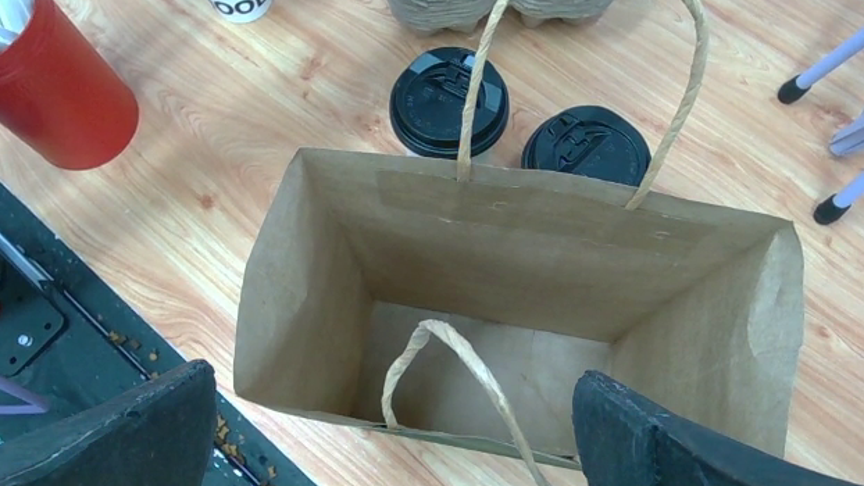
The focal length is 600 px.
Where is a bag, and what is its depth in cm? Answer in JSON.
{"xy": [584, 272], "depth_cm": 33.9}
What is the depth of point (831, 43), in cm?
56.8
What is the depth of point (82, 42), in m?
0.49
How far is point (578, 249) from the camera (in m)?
0.31
